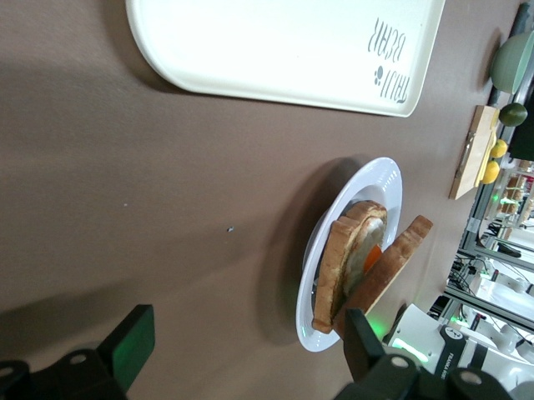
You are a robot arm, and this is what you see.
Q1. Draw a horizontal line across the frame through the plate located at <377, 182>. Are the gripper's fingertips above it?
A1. no

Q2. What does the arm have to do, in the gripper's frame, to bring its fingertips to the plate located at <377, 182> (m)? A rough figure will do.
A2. right: 0.12 / up: 0.07 / forward: 0.18

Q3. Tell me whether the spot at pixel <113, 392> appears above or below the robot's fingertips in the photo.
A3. below

